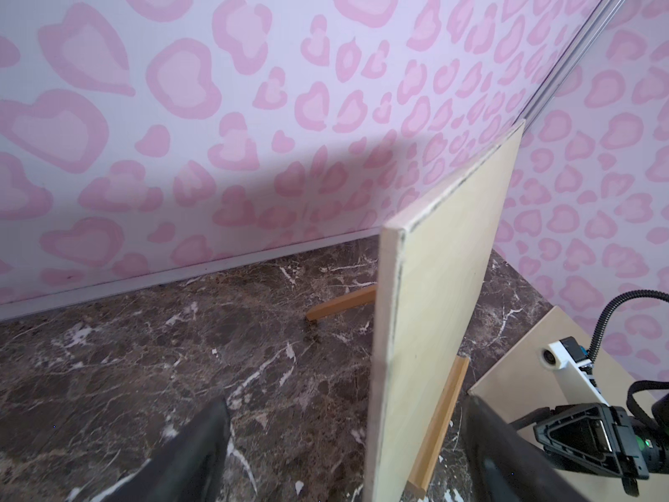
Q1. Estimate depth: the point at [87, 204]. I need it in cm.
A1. 32.1 cm

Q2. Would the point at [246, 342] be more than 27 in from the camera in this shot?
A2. no

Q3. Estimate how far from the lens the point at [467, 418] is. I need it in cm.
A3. 9.3 cm

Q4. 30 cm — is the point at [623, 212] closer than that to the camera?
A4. no

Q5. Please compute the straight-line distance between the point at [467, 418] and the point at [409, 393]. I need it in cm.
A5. 6.7 cm

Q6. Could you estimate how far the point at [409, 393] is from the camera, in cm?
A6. 15.6 cm

